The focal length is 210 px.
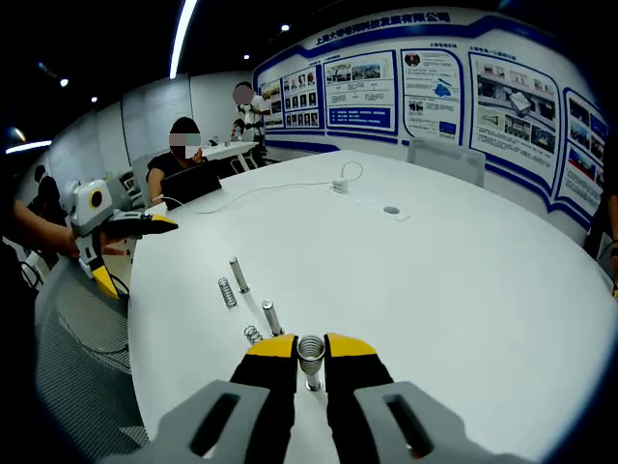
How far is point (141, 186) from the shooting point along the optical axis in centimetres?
92.0

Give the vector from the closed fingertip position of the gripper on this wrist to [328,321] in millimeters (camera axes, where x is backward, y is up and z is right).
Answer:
(-107, -38, 15)

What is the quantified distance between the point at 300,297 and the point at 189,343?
166 mm

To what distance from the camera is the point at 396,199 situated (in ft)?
1.71

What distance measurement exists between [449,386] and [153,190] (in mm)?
1298

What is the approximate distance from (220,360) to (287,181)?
0.61 meters

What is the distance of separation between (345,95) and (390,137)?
875mm

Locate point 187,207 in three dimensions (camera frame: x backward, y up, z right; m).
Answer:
(-0.587, 0.108, -0.421)

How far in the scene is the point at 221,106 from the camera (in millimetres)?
3580

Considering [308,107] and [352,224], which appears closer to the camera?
[352,224]

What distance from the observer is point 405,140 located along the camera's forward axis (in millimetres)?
1895

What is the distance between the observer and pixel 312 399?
0.499 feet

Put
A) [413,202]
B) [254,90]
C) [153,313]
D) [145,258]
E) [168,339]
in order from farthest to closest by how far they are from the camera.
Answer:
[254,90]
[413,202]
[145,258]
[153,313]
[168,339]

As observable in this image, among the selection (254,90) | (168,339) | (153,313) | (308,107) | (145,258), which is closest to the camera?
(168,339)

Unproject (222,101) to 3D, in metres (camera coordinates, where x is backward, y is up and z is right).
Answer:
(-3.518, 3.165, -2.064)

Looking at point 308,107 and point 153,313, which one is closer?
point 153,313

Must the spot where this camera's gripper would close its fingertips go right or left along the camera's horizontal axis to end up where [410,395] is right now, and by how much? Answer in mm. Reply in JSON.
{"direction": "right", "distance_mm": 28}

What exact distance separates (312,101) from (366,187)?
9.374ft

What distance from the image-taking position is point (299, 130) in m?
3.20

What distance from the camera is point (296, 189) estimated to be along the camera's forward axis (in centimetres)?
61.2

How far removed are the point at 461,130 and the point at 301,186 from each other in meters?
1.81

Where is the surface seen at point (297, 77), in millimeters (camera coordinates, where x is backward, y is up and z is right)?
(-2599, 2697, -248)

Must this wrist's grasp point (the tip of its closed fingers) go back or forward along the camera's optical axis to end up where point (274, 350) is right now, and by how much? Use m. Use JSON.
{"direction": "back", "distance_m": 0.045}

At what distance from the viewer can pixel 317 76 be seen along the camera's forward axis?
2320mm

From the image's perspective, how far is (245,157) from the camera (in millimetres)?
2316

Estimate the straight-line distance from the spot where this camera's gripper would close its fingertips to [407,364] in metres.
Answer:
0.13

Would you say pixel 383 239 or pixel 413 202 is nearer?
pixel 383 239
